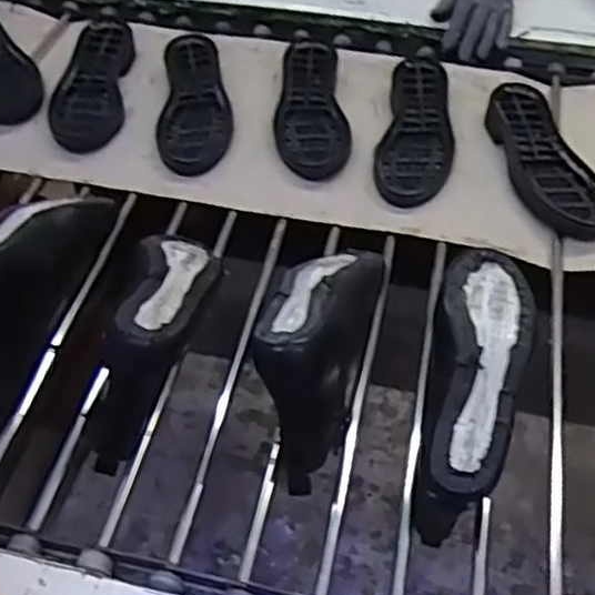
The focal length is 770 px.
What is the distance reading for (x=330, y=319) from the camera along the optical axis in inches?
25.46

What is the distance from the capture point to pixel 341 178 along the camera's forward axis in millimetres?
902

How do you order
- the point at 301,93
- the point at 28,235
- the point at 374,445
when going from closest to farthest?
the point at 28,235 < the point at 374,445 < the point at 301,93

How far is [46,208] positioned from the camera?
0.782 metres

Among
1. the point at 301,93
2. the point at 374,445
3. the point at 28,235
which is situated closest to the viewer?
the point at 28,235

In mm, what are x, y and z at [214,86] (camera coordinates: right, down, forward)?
(-104, -265, 1008)

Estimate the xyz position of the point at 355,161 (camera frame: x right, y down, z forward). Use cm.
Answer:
(6.9, -15.6, 91.5)

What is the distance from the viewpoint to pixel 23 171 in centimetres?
91.9

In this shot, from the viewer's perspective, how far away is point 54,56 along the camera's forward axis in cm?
109.1

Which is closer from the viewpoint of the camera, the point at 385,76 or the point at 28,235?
the point at 28,235

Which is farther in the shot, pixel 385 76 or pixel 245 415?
pixel 385 76

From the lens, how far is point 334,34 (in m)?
1.113

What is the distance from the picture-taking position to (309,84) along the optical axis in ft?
3.296

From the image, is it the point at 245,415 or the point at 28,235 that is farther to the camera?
the point at 245,415

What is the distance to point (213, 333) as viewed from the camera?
0.976m

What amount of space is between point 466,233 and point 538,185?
0.375ft

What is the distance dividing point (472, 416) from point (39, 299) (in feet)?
1.357

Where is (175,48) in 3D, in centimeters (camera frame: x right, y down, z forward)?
(-15.9, -32.4, 104.9)

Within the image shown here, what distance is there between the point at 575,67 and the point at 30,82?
2.349 feet

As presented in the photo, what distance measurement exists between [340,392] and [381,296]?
13.1cm

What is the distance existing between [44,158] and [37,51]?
0.827 feet

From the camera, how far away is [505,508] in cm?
77.9

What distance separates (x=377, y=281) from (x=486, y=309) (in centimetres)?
13.0
